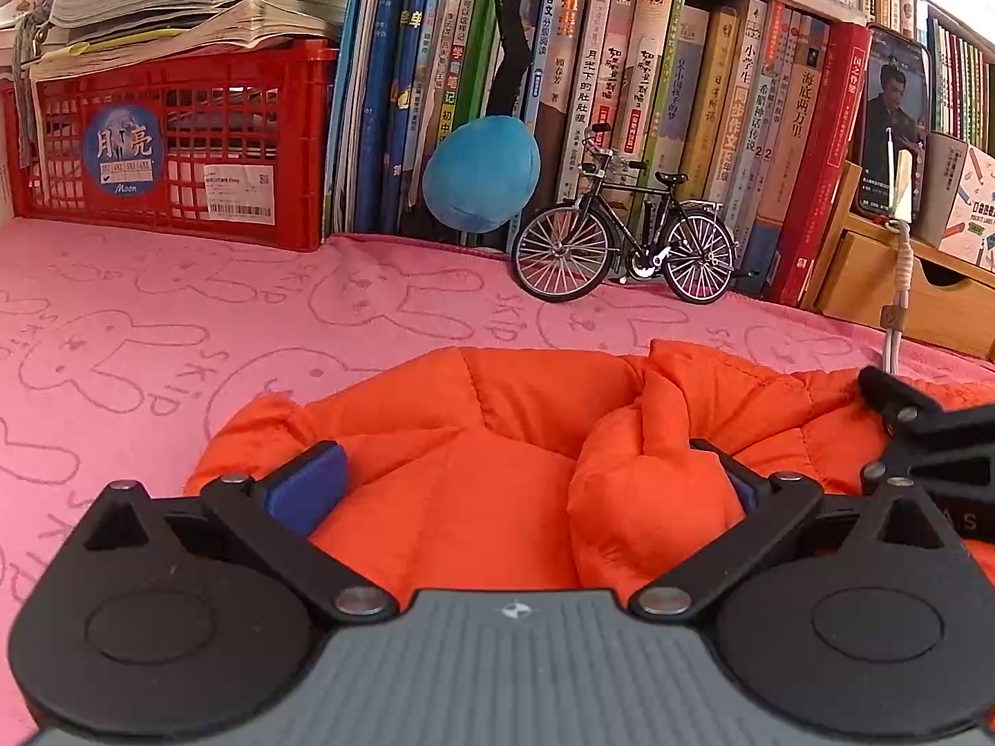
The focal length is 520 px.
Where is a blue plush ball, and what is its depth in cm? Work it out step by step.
Location: (480, 178)
Endpoints: (433, 213), (532, 136)
Span in pixels = sqrt((532 - 433)^2 + (213 - 136)^2) = 125 px
Actual span ≈ 7.6 cm
Distance from the camera = focal length * actual span / span in pixels = 520 * 7.6 / 125 = 31.6 cm
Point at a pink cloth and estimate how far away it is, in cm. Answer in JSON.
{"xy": [111, 349], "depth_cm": 20.1}
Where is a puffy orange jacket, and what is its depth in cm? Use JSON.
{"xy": [499, 468], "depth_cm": 13.6}
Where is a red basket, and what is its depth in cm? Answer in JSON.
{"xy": [238, 122], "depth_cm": 29.1}
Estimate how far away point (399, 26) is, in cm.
28.2
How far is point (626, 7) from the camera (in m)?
0.298
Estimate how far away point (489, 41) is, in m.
0.297
